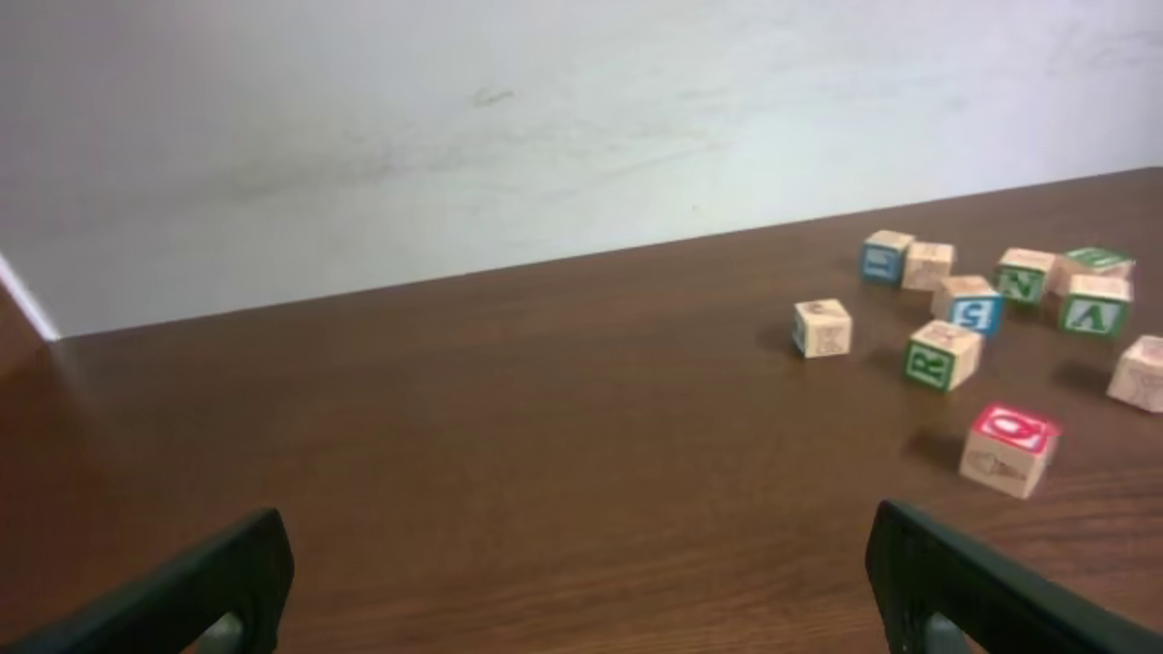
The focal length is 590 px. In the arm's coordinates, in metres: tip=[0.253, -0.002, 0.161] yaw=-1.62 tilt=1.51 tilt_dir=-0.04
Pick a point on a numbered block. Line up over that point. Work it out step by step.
Numbered block: pixel (1011, 444)
Going straight down, the gripper lands: below the picture
Offset right in the picture ≈ 0.193 m
Offset up in the picture ≈ 0.156 m
Picture right, in the arm's axes = (cos(yaw), sin(yaw)) = (cos(-1.62), sin(-1.62)) = (-0.049, -0.999)
Picture up, in the arm's axes = (-sin(yaw), cos(yaw)) = (0.999, -0.049)
Move = offset right × picture right + offset up × picture up = 0.193 × (-0.049, -0.999) + 0.156 × (0.999, -0.049) = (0.146, -0.200) m
New position = tip + move = (0.253, -0.002) + (0.146, -0.200) = (0.399, -0.202) m
Length of the move = √(0.146² + (-0.200)²) = 0.248 m
Lined up already (within 0.02 m)? 0.248 ≥ 0.02, so no
